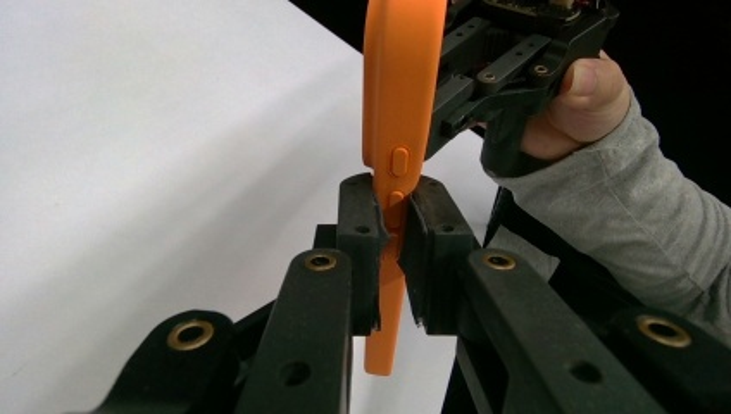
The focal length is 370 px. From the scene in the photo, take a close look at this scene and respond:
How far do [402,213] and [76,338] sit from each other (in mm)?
176

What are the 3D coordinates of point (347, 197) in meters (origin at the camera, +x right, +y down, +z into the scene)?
(-0.004, -0.002, 0.101)

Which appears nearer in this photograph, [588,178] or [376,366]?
[376,366]

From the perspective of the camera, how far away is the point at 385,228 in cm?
10.3

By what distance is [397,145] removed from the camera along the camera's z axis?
3.70 inches

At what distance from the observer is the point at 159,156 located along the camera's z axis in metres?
0.262

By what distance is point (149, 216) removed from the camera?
231 millimetres

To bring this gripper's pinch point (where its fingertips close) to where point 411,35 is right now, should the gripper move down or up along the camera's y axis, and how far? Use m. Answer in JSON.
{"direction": "up", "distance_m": 0.043}

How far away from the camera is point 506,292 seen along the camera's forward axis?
0.066 m

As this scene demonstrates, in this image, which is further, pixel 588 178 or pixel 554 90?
pixel 588 178

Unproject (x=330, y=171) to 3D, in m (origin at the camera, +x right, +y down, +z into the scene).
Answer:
(-0.030, -0.031, 0.335)

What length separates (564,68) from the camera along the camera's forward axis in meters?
0.196

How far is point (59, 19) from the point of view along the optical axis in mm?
296

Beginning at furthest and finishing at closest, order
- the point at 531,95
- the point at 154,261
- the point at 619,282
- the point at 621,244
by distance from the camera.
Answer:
the point at 619,282, the point at 621,244, the point at 154,261, the point at 531,95

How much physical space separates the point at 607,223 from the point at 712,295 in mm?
114

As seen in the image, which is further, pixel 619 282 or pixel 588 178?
pixel 619 282

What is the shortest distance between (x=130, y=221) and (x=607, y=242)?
13.43 inches

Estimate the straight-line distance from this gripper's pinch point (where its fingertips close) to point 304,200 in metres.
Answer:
0.196

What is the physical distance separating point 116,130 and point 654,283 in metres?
0.434

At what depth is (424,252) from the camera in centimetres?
8.6

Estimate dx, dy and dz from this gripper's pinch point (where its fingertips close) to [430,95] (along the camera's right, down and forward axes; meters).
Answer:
(0.005, -0.033, -0.025)

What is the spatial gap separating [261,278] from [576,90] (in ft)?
0.704

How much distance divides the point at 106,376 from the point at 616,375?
206 mm

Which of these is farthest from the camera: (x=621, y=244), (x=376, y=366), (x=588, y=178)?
(x=621, y=244)

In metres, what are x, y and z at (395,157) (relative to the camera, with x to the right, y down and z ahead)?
(0.008, -0.012, 0.095)

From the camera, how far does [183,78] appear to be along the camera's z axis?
321mm

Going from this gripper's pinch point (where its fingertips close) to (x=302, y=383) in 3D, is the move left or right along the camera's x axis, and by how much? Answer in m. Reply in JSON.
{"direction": "left", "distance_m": 0.019}
